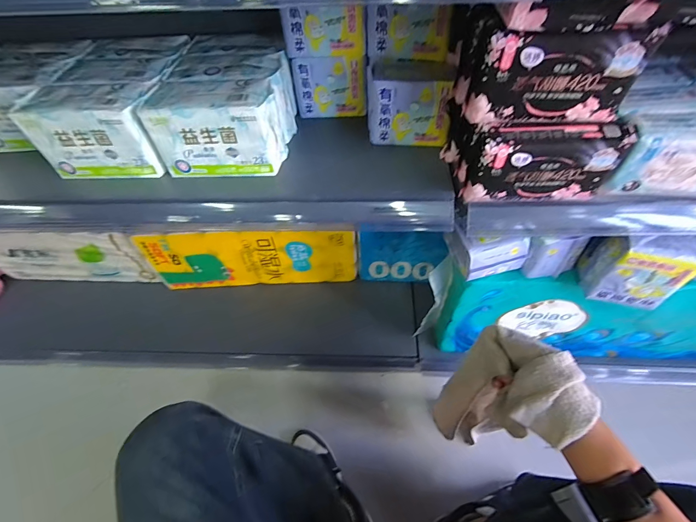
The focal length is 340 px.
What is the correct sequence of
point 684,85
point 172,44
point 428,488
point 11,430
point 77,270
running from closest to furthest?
point 684,85
point 172,44
point 428,488
point 77,270
point 11,430

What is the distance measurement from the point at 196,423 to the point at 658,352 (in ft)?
3.272

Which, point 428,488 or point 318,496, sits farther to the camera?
point 428,488

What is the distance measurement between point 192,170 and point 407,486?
85.2cm

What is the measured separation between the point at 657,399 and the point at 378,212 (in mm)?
1716

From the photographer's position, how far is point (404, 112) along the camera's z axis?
49.8 cm

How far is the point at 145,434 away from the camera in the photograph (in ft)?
1.530

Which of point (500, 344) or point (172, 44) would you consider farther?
point (172, 44)

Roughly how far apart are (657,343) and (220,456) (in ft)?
3.015

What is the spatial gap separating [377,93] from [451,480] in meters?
0.897

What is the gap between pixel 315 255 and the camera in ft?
2.890

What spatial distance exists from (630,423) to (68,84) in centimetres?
223.0

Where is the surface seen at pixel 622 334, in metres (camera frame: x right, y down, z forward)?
(0.600, 0.161, 0.745)

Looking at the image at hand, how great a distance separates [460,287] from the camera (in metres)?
0.657

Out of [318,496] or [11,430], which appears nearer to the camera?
[318,496]

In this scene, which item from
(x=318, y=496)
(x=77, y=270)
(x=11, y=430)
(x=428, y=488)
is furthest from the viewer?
(x=11, y=430)

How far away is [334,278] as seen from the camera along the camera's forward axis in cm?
95.2

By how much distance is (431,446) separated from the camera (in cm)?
88.7

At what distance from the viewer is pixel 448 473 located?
861 millimetres

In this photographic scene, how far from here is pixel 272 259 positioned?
0.893m

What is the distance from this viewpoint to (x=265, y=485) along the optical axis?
497 mm

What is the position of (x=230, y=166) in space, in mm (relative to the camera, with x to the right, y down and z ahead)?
(-176, -142, 508)

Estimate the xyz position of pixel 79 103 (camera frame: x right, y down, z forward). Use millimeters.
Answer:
(-362, -212, 459)
